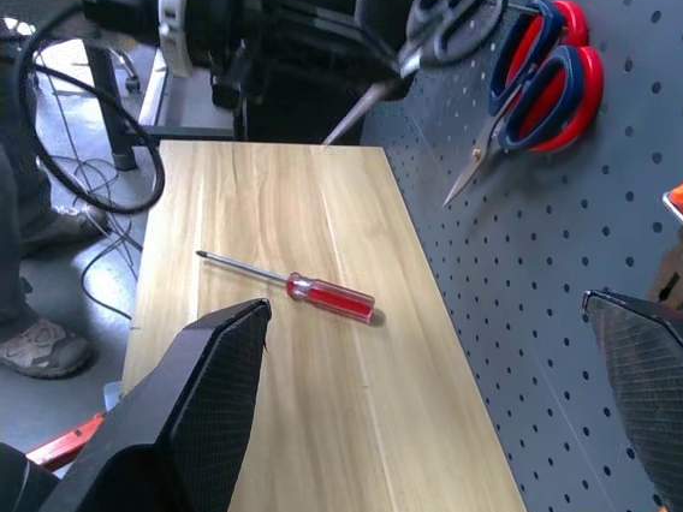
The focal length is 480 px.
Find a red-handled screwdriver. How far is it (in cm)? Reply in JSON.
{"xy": [356, 305], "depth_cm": 42.9}
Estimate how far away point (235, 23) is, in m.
0.23
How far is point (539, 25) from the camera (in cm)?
27.6
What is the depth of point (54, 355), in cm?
97.5
